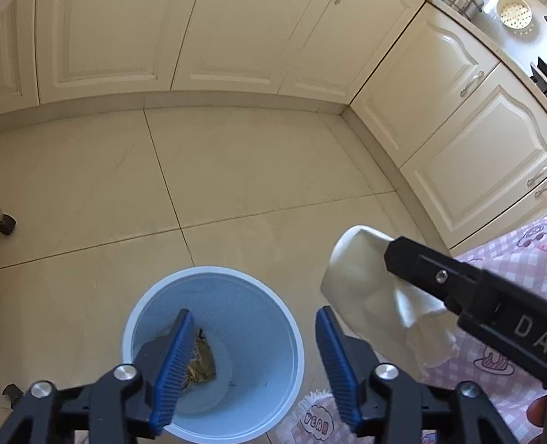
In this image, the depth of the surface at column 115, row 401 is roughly 0.055 m.
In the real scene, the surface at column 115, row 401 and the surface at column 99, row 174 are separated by 0.782 m, point to point.
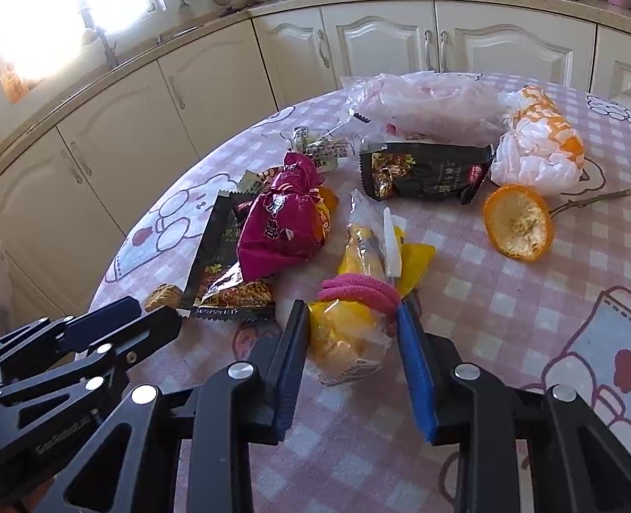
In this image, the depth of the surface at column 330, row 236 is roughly 0.193 m.
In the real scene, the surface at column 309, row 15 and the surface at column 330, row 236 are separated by 1.044 m, point to point.
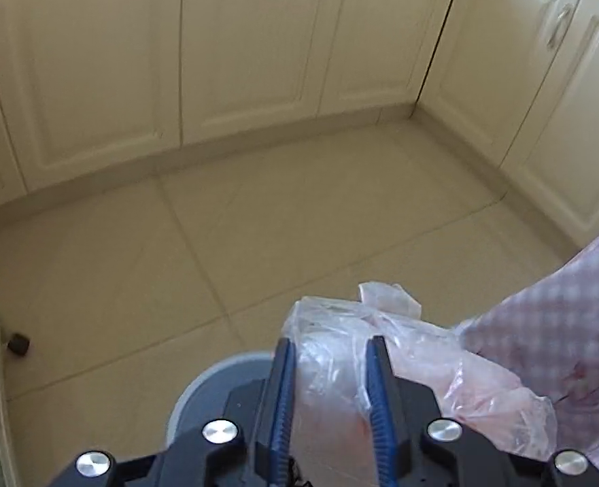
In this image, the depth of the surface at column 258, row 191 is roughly 1.108 m.
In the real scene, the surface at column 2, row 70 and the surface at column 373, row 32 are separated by 0.974 m, point to point.
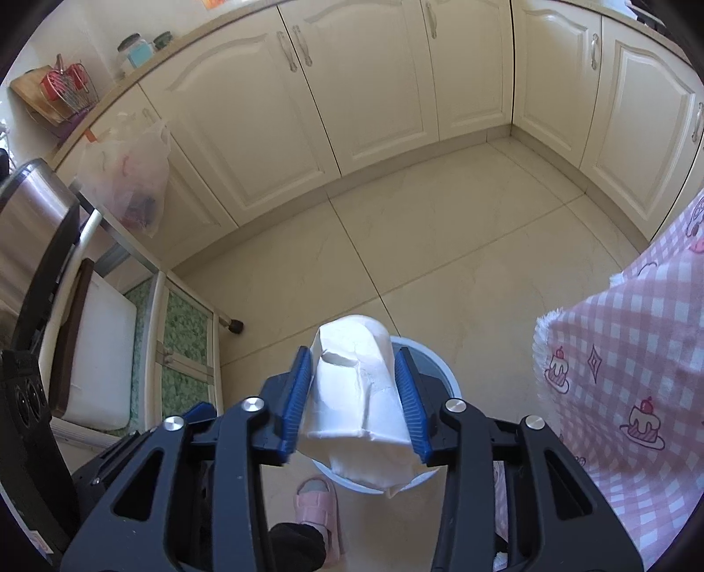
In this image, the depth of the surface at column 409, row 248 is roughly 0.816 m.
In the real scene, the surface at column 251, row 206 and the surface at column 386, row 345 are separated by 0.914 m, point to point.
